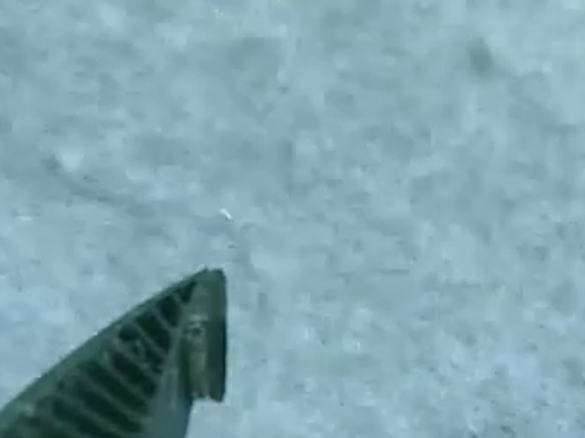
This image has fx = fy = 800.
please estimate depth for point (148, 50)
Roughly 17.4 centimeters
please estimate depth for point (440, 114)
Roughly 17.7 centimeters
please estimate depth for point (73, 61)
Roughly 17.4 centimeters
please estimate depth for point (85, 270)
Roughly 18.4 centimeters
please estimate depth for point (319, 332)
Roughly 18.8 centimeters
